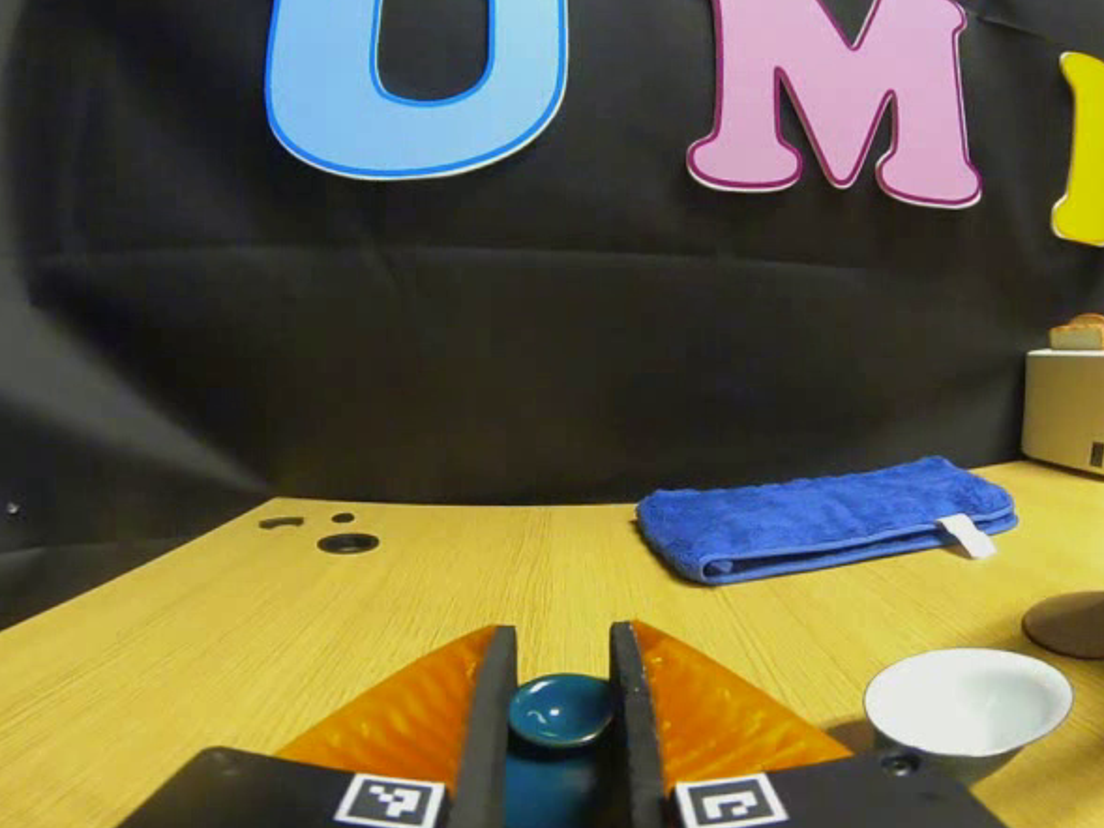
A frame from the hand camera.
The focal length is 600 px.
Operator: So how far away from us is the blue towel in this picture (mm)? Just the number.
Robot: 451
